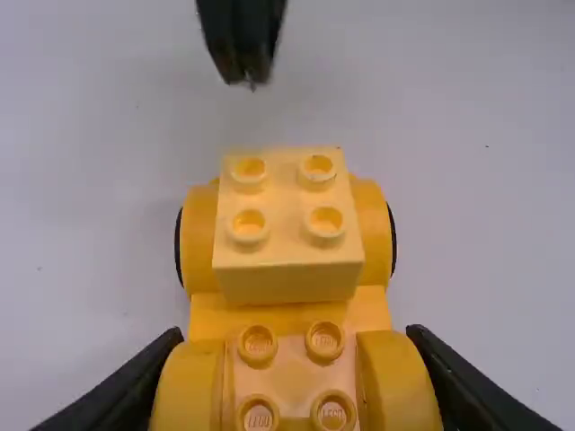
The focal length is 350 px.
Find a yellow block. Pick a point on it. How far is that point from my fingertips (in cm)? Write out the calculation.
Where the fingertips would meet: at (296, 346), depth ≈ 9.5 cm
Yellow block: at (288, 246), depth ≈ 7.6 cm
Forward = object depth - fingertip depth = 7.6 - 9.5 = -1.9 cm
Right of the fingertips ≈ -0.2 cm
Down from the fingertips ≈ -2.9 cm
Total distance = √(forward² + right² + down²) = √((-1.9)² + (-0.2)² + (-2.9)²) = 3.5 cm
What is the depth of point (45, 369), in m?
0.099
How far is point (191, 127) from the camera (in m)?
0.159
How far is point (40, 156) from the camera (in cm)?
14.7
